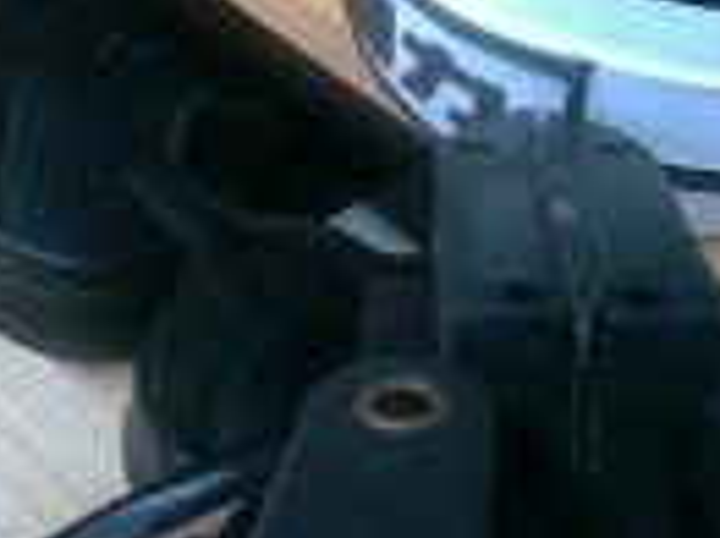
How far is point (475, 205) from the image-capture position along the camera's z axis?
0.089 m

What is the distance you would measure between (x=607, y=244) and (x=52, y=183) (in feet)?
0.674

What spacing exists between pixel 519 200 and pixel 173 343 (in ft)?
0.512

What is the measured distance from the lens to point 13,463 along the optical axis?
12.27 inches

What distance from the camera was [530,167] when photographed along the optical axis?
0.306 feet

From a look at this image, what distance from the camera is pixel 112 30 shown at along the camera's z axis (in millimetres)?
242

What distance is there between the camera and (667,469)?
0.081 metres

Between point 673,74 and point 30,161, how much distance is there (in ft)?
0.630

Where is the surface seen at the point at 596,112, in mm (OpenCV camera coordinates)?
(19, -13, 96)

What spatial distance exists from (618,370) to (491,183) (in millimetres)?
20

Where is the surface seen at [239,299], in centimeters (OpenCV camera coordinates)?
(-2.1, 0.5, 21.1)

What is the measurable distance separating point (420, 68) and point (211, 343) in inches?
4.61

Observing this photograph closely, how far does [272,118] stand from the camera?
219 millimetres

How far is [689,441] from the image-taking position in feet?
0.260

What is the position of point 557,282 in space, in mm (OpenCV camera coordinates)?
(14, 1, 81)

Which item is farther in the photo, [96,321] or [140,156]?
[96,321]

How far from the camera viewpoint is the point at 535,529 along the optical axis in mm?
83

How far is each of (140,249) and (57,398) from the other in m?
0.060

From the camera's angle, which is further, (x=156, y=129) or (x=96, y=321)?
(x=96, y=321)

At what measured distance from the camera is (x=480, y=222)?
8.8 centimetres
